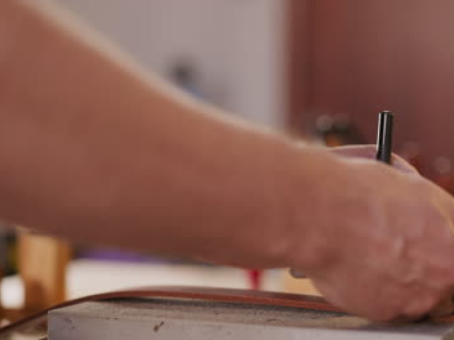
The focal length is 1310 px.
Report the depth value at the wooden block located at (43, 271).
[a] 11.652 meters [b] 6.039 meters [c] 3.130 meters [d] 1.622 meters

d

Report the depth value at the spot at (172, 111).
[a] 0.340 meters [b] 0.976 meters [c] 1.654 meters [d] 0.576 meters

b

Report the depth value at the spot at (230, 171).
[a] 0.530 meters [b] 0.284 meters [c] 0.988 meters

c

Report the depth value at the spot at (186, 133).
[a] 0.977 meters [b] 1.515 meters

a

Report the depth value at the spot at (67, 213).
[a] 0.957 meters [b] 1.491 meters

a

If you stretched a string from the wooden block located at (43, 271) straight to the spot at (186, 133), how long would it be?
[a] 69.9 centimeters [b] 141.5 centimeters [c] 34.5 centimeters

a

